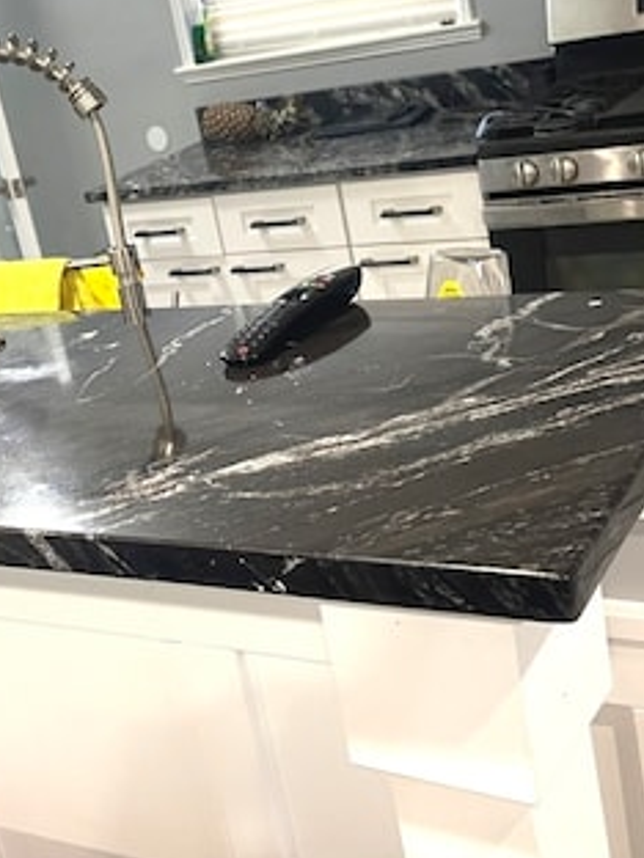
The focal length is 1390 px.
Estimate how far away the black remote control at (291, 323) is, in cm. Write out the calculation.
Edge pixels: (221, 362), (361, 273)
Real span across the line of sight ≈ 15.6 cm
Span in pixels = √((361 - 221)² + (362 - 273)²) = 166 px
Distance = focal length · real span / span in pixels = 1390 · 15.6 / 166 = 130.6 cm
